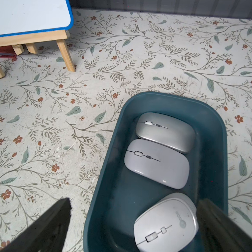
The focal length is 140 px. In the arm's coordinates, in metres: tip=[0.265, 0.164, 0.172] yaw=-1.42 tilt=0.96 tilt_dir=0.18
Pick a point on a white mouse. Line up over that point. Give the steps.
White mouse: pixel (167, 223)
Where the gripper would land: (140, 207)
Offset right in the picture ≈ 0.037 m
Offset up in the picture ≈ -0.018 m
Picture right, in the arm's axes = (cos(yaw), sin(yaw)) = (cos(-1.42), sin(-1.42)) = (0.150, -0.989)
Picture up, in the arm's axes = (-sin(yaw), cos(yaw)) = (0.989, 0.150)
Move = offset right × picture right + offset up × picture up = 0.037 × (0.150, -0.989) + (-0.018) × (0.989, 0.150) = (-0.012, -0.039) m
Goal = tip + move = (0.265, 0.164) + (-0.012, -0.039) = (0.253, 0.125) m
Length of the move = √((-0.012)² + (-0.039)²) = 0.041 m
Lined up already (within 0.02 m)? 0.041 ≥ 0.02, so no
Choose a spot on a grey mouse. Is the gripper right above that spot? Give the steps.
Grey mouse: pixel (157, 164)
Where the gripper would land: (140, 207)
Offset right in the picture ≈ 0.028 m
Offset up in the picture ≈ 0.058 m
Picture right, in the arm's axes = (cos(yaw), sin(yaw)) = (cos(-1.42), sin(-1.42)) = (0.150, -0.989)
Picture up, in the arm's axes = (-sin(yaw), cos(yaw)) = (0.989, 0.150)
Move = offset right × picture right + offset up × picture up = 0.028 × (0.150, -0.989) + 0.058 × (0.989, 0.150) = (0.062, -0.019) m
Goal = tip + move = (0.265, 0.164) + (0.062, -0.019) = (0.327, 0.145) m
Length of the move = √(0.062² + (-0.019)²) = 0.065 m
Lined up (within 0.02 m)? 0.065 ≥ 0.02, so no
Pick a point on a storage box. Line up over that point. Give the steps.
Storage box: pixel (158, 102)
Where the gripper would land: (140, 207)
Offset right in the picture ≈ 0.037 m
Offset up in the picture ≈ 0.160 m
Picture right, in the arm's axes = (cos(yaw), sin(yaw)) = (cos(-1.42), sin(-1.42)) = (0.150, -0.989)
Picture up, in the arm's axes = (-sin(yaw), cos(yaw)) = (0.989, 0.150)
Move = offset right × picture right + offset up × picture up = 0.037 × (0.150, -0.989) + 0.160 × (0.989, 0.150) = (0.164, -0.013) m
Goal = tip + move = (0.265, 0.164) + (0.164, -0.013) = (0.429, 0.151) m
Length of the move = √(0.164² + (-0.013)²) = 0.165 m
Lined up already (within 0.02 m)? 0.165 ≥ 0.02, so no
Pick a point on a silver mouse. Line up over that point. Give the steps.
Silver mouse: pixel (165, 131)
Where the gripper would land: (140, 207)
Offset right in the picture ≈ 0.046 m
Offset up in the picture ≈ 0.112 m
Picture right, in the arm's axes = (cos(yaw), sin(yaw)) = (cos(-1.42), sin(-1.42)) = (0.150, -0.989)
Picture up, in the arm's axes = (-sin(yaw), cos(yaw)) = (0.989, 0.150)
Move = offset right × picture right + offset up × picture up = 0.046 × (0.150, -0.989) + 0.112 × (0.989, 0.150) = (0.118, -0.029) m
Goal = tip + move = (0.265, 0.164) + (0.118, -0.029) = (0.383, 0.135) m
Length of the move = √(0.118² + (-0.029)²) = 0.122 m
Lined up already (within 0.02 m)? 0.122 ≥ 0.02, so no
